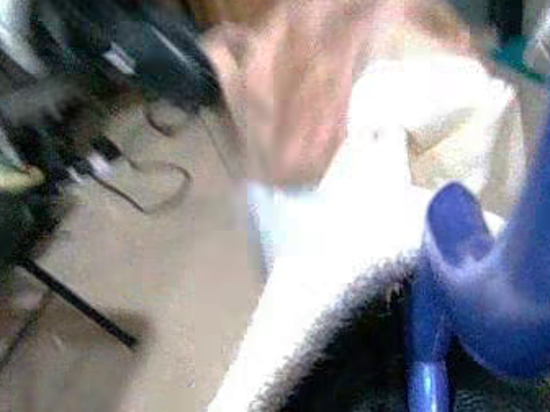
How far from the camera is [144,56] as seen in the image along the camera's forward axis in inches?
9.23

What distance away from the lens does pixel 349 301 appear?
7.4cm

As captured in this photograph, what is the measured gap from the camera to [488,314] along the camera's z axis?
2.20 inches

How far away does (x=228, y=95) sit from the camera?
8.40 inches

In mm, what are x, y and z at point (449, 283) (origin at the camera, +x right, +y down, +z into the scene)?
(16, 7, 61)

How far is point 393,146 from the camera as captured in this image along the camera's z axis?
0.432 ft

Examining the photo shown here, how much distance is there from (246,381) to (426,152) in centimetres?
7.6

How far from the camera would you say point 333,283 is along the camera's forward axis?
0.074 meters

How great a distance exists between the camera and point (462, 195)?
0.243ft

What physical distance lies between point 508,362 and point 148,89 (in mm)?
197

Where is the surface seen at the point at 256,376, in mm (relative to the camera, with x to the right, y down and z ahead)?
(-2, 19, 74)

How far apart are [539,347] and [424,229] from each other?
2.1 cm

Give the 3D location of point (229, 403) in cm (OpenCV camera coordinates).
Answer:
(-0.5, 2.2, 7.4)

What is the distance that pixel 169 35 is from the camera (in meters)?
0.230

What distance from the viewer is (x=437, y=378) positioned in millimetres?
68
